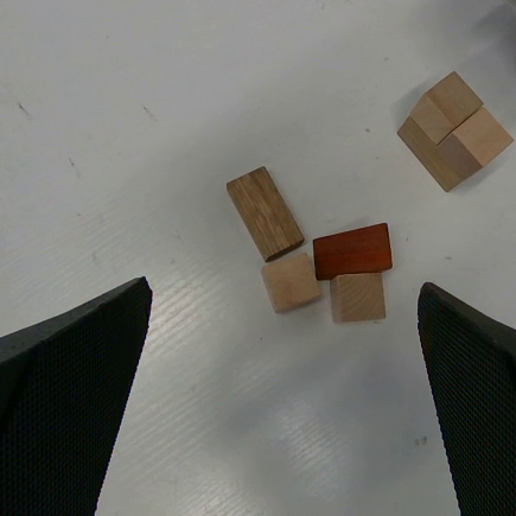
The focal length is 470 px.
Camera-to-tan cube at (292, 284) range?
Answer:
0.292m
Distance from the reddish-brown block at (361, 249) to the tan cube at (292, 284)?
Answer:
0.050m
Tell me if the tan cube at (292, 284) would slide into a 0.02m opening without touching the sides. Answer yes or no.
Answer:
no
